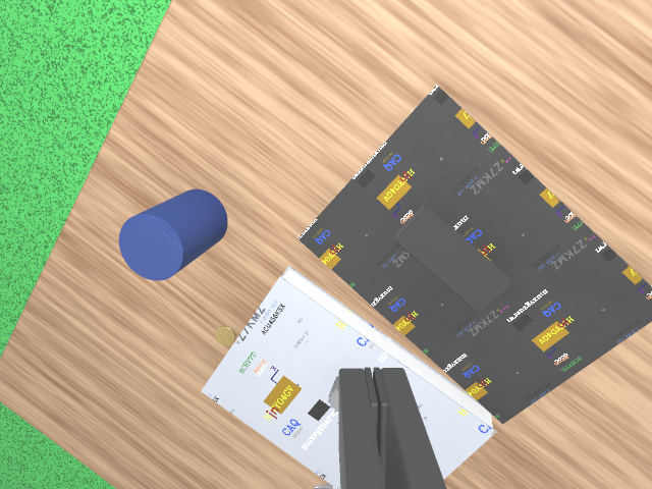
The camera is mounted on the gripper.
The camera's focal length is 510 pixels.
### camera to the coin at 225,335 distance pls
Answer in cm. A rough figure will do.
approximately 42 centimetres

### nearer the camera? the point at 59,156 or the point at 582,214
the point at 582,214

### Please verify whether the lens is less than 70 centimetres from the book at 506,224. Return a boolean.
true

### Distance between the book at 506,224 and the coin at 225,335 please
Answer in cm. A rough figure will do.
approximately 24 centimetres

### Taking the cylinder at 172,233 as the reference, how far behind it is the point at 138,56 in depth? Answer in cm. A rough figure will do.
approximately 69 centimetres

### Which is nearer in depth, the point at 216,292 or the point at 194,61?
the point at 194,61

